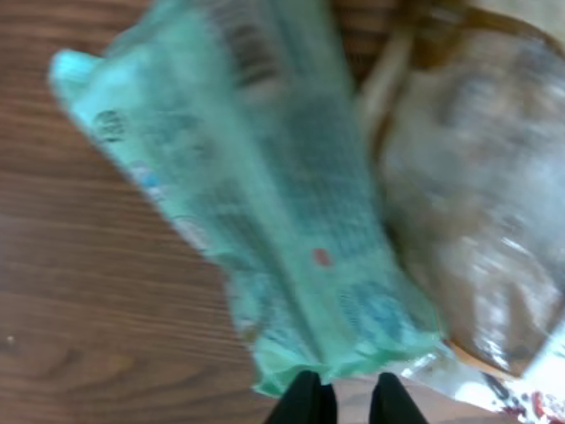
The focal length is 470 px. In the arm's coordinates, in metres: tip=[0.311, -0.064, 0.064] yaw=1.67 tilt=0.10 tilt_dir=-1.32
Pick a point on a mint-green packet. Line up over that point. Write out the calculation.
Mint-green packet: at (213, 103)
Spot straight below the gripper: (353, 294)
Error right in the picture ≈ -0.037 m
Error up in the picture ≈ 0.049 m
Picture right, in the arm's axes = (cos(yaw), sin(yaw)) = (cos(1.67), sin(1.67)) = (-0.099, 0.995)
Picture up, in the arm's axes = (-sin(yaw), cos(yaw)) = (-0.995, -0.099)
Move = error right · picture right + error up · picture up = -0.037 · (-0.099, 0.995) + 0.049 · (-0.995, -0.099) = (-0.045, -0.042) m
Target = tip + move = (0.311, -0.064) + (-0.045, -0.042) = (0.266, -0.106) m
Distance to move = √((-0.045)² + (-0.042)²) = 0.062 m
Lined up to begin with (within 0.02 m)? 0.062 ≥ 0.02, so no
